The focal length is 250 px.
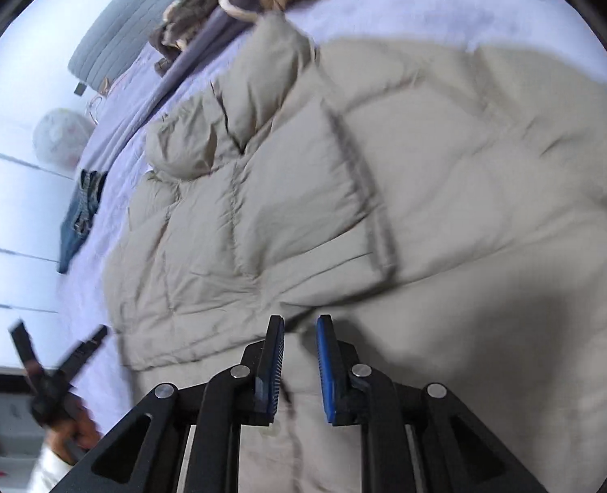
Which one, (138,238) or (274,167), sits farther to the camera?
(138,238)

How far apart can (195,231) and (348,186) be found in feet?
0.432

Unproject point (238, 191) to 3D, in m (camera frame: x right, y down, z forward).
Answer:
(-0.049, -0.042, 0.184)

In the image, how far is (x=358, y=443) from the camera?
0.099 m

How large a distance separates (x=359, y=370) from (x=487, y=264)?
77 millimetres

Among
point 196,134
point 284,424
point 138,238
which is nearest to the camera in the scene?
point 284,424

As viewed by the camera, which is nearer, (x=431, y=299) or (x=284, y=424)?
(x=431, y=299)

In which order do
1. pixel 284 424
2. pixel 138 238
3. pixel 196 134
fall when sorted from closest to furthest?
pixel 284 424, pixel 196 134, pixel 138 238

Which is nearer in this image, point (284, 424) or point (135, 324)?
point (284, 424)

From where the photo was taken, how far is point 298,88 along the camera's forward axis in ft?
0.591

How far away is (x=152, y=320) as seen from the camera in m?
0.223

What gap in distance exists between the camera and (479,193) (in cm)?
10.4

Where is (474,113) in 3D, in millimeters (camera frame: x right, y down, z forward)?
(103, -82, 111)

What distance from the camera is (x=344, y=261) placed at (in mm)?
139

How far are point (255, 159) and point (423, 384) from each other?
0.190 metres

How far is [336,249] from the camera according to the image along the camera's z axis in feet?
0.473

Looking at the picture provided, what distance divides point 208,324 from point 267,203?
0.337ft

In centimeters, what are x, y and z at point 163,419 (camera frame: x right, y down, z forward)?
(-3.9, 4.8, 5.0)

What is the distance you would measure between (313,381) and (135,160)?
0.498m

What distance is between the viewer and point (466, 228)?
0.343 ft

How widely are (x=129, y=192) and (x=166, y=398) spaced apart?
0.436 m

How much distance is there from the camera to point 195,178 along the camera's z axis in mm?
238

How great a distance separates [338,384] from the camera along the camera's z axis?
72mm
